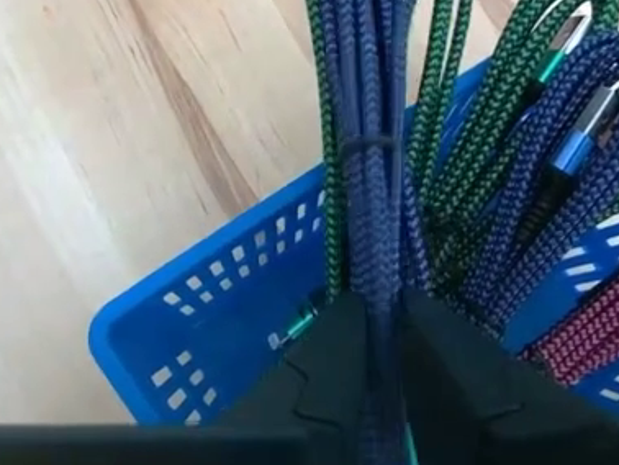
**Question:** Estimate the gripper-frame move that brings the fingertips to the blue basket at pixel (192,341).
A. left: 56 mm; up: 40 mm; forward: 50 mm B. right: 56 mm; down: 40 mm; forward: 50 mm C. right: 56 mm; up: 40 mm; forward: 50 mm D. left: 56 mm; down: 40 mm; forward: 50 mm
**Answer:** D

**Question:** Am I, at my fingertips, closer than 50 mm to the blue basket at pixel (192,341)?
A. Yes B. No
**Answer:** B

